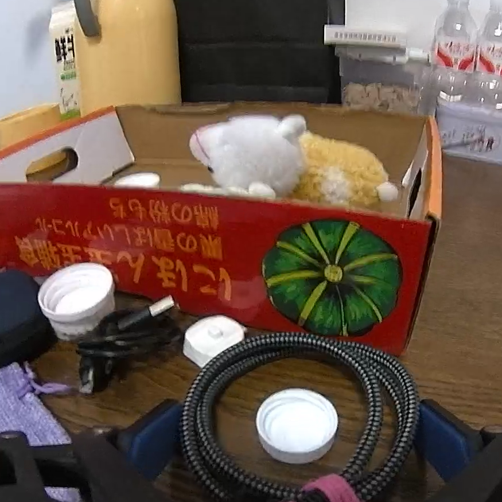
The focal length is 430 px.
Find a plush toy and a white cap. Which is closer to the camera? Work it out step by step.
Plush toy: pixel (288, 167), depth: about 22.0 cm
White cap: pixel (295, 423), depth: about 15.4 cm
Depths: 15.4 < 22.0
Closer: white cap
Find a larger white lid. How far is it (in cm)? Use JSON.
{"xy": [77, 300], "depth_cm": 18.8}
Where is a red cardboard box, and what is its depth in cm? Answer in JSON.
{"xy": [195, 246], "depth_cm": 18.8}
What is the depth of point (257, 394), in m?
0.18
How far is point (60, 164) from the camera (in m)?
0.33
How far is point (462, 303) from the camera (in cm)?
23.5
